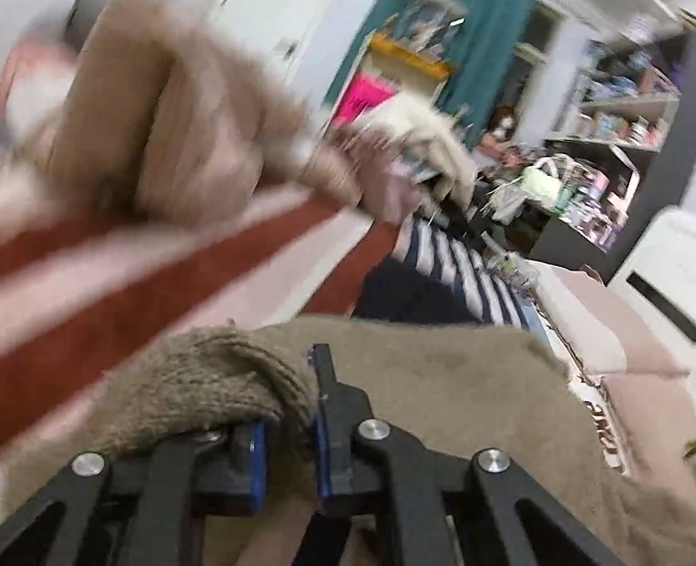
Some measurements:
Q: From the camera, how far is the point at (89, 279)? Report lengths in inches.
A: 12.4 inches
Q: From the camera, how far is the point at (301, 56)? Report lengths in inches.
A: 104.8 inches
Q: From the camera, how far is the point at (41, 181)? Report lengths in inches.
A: 15.0 inches
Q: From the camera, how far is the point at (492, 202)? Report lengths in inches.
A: 78.4 inches
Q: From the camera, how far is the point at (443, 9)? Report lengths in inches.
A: 86.0 inches
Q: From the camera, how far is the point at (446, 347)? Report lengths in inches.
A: 10.4 inches
